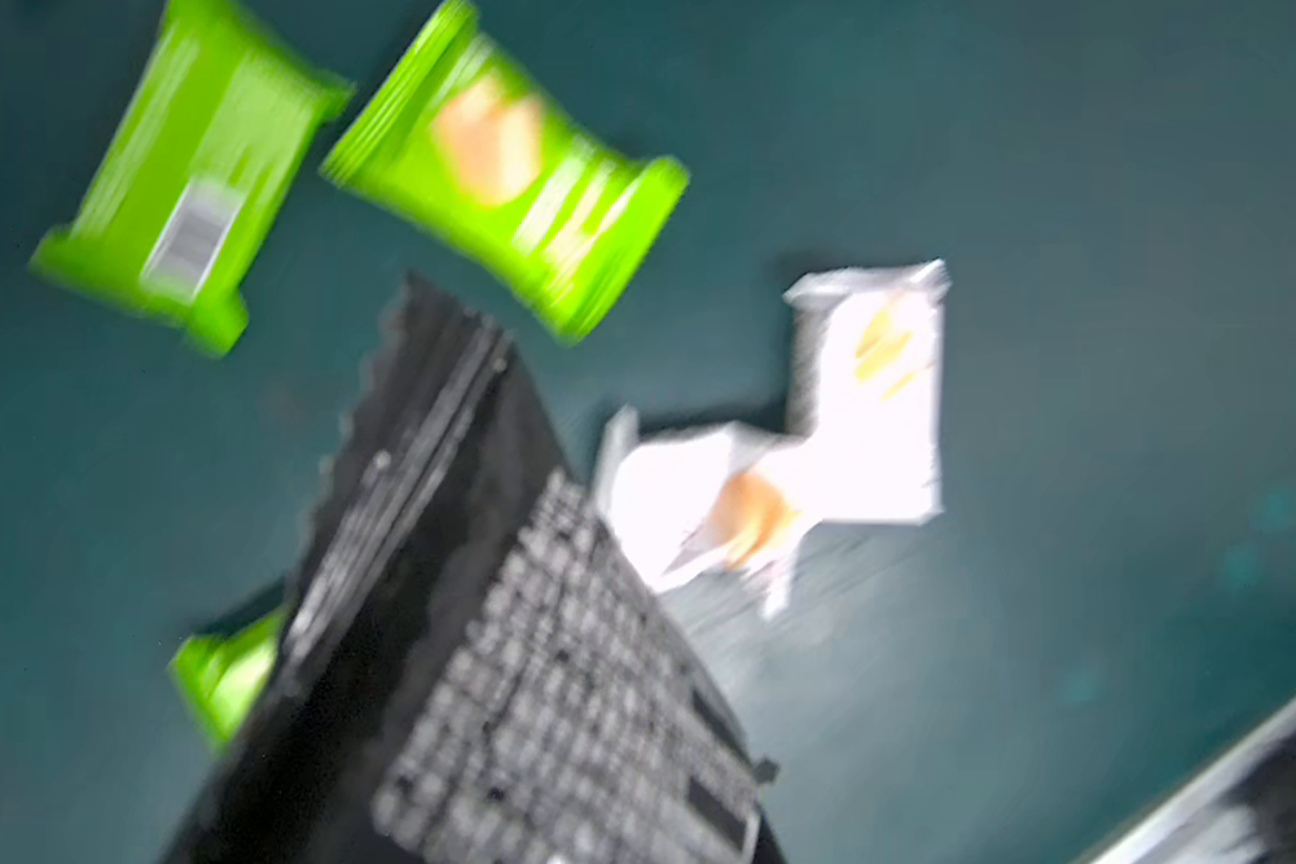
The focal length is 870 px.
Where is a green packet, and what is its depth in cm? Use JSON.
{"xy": [457, 150], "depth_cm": 24.3}
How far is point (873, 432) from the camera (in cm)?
28.0
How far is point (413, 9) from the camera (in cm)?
25.7
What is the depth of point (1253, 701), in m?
0.34
